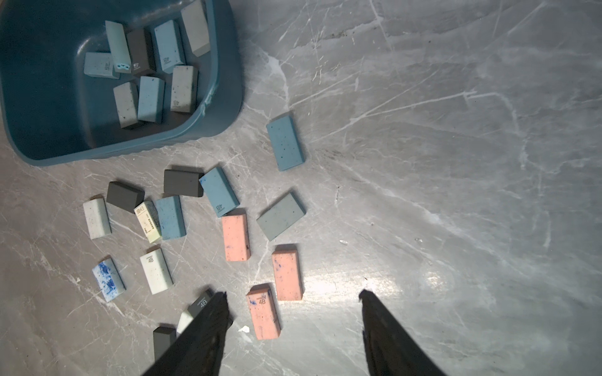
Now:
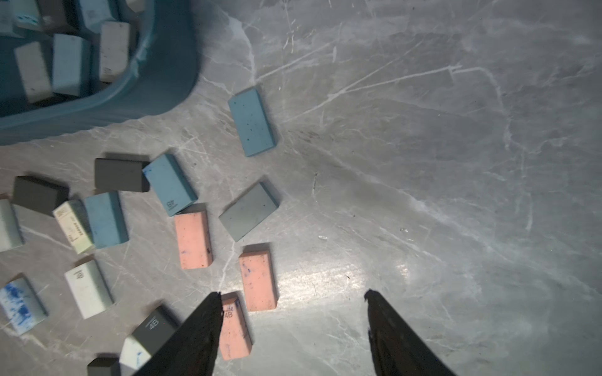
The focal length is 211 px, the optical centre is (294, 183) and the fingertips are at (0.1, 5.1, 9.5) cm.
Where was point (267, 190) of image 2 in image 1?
[296, 199]
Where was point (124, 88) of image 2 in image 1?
[194, 123]
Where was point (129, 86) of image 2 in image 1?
[197, 122]
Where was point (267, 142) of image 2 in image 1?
[297, 159]
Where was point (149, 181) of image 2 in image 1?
[203, 189]
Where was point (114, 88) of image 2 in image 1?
[188, 123]
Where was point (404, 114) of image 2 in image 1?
[420, 136]
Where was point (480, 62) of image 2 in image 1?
[495, 88]
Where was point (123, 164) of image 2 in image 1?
[185, 175]
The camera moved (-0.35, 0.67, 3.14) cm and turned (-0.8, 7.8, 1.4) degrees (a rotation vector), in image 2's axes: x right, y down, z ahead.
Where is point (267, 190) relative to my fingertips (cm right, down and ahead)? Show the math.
Match in image 1: (296, 199)
Lens distortion: small
Without the rotation = (296, 199) rotated by (0.8, -7.8, -1.4) degrees = (268, 196)
Parallax in y = 196 - 190 = 6 px, too small to triangulate
Depth ≈ 17.2 cm
Right of the camera = (x - centre x) · depth / focal length = (267 - 294) · 17.2 / 211 = -2.2 cm
Down from the camera = (y - centre y) · depth / focal length = (190 - 183) · 17.2 / 211 = 0.6 cm
Offset = (right, down, depth) - fingertips = (-2.2, 0.6, 17.2) - (0.1, 5.1, 9.5) = (-2.3, -4.5, 7.7) cm
Is that point where the fingertips would close? no
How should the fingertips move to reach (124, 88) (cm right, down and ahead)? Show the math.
Match in image 1: (194, 123)
Lens distortion: small
Without the rotation = (194, 123) rotated by (0.8, -7.8, -1.4) degrees = (154, 118)
Parallax in x = 154 - 124 = 30 px
Pixels from centre = 154 - 294 = -140 px
Depth = (focal length · move right - pixels from centre · move ahead) / parallax = (211 · (-0.35) - (-140) · 3.14) / 30 = (-73.85 - (-439.6)) / 30 = 365.75 / 30 = 12.2 cm
Right of the camera ≈ -9.8 cm
Down from the camera ≈ -5.1 cm
Offset = (right, down, depth) - fingertips = (-9.8, -5.1, 12.2) - (0.1, 5.1, 9.5) = (-9.9, -10.2, 2.7) cm
Is that point where the fingertips would close? no
